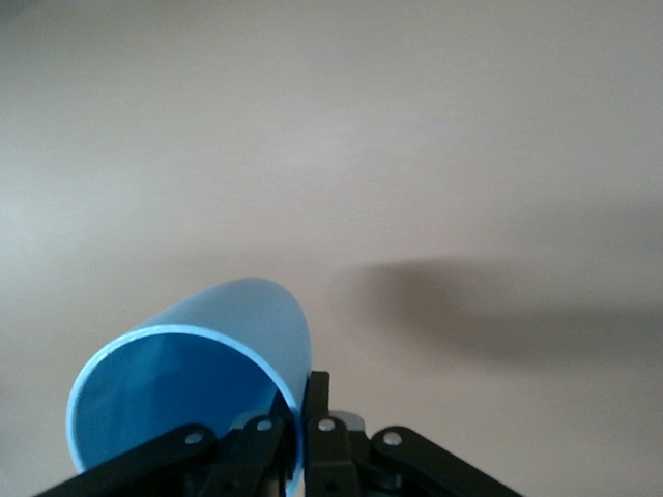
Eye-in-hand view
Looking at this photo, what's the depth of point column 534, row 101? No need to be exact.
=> ~0.26 m.
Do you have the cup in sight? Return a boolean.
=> True
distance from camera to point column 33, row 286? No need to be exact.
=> ~0.50 m.
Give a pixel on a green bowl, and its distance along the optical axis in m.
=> Not in this picture.
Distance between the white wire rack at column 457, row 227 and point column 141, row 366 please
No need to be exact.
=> Not in the image.
